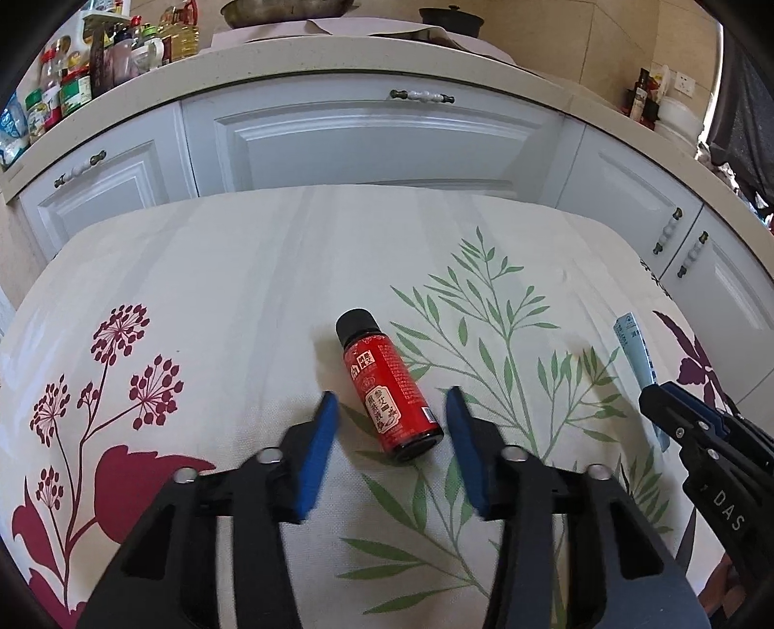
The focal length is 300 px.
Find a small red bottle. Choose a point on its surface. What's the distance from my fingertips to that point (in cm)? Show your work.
Where the fingertips would meet: pixel (390, 402), depth ≈ 13.1 cm
Small red bottle: pixel (401, 415), depth ≈ 10.3 cm
Forward = object depth − fingertip depth = 10.3 − 13.1 = -2.8 cm
Right of the fingertips ≈ 0.4 cm
Down from the fingertips ≈ -0.2 cm
Total distance = √(forward² + right² + down²) = √((-2.8)² + 0.4² + (-0.2)²) = 2.8 cm
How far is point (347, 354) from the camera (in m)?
0.129
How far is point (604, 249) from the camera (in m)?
0.256
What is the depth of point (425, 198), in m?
0.264
